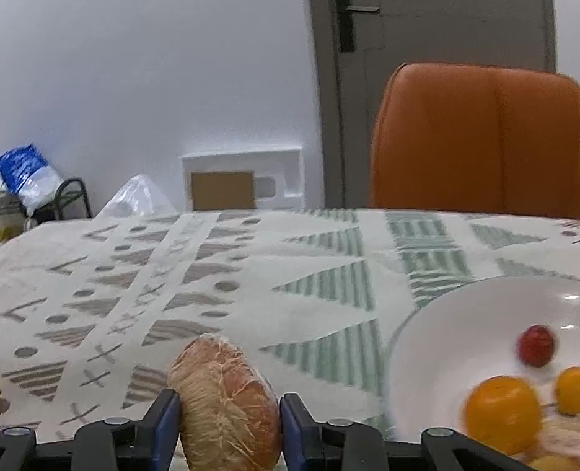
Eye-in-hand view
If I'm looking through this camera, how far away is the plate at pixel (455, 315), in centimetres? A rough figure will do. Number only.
25
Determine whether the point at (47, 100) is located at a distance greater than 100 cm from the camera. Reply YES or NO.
YES
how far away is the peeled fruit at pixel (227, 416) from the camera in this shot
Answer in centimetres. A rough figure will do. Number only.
12
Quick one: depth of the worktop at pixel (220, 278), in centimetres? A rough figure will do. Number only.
36
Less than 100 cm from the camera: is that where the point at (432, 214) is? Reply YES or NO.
YES
